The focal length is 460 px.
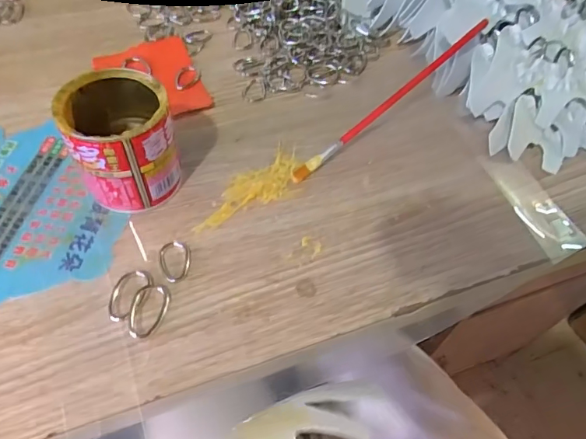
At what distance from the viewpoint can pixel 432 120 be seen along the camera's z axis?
0.364 meters

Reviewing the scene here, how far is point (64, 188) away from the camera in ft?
1.049

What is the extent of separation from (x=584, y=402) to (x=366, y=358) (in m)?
0.677

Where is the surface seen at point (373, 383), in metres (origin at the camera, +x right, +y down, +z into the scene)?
(0.077, 0.156, 0.431)

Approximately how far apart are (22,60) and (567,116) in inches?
17.82

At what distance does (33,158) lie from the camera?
0.333m

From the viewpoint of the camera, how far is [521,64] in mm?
343

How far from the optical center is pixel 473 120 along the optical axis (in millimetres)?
363

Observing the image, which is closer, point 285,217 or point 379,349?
point 285,217

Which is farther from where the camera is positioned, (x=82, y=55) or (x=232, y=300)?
(x=82, y=55)

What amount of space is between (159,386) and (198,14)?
35.0 centimetres

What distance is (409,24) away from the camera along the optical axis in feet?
1.305

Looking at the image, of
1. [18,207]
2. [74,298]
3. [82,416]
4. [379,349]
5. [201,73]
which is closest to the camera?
[82,416]

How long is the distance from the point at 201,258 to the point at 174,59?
0.202 metres

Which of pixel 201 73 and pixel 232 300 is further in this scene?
pixel 201 73

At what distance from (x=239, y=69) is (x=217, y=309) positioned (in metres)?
0.225

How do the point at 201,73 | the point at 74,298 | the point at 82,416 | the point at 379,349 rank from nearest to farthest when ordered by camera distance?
the point at 82,416, the point at 74,298, the point at 201,73, the point at 379,349

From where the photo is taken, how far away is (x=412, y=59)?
0.410m

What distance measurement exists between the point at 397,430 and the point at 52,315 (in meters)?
0.299

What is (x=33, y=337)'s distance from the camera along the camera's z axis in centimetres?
25.9

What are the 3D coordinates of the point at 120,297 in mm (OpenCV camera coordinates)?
(-101, 46, 271)

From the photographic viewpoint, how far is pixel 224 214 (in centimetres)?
31.5

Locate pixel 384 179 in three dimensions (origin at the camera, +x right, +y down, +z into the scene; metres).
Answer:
(0.068, -0.029, 0.337)
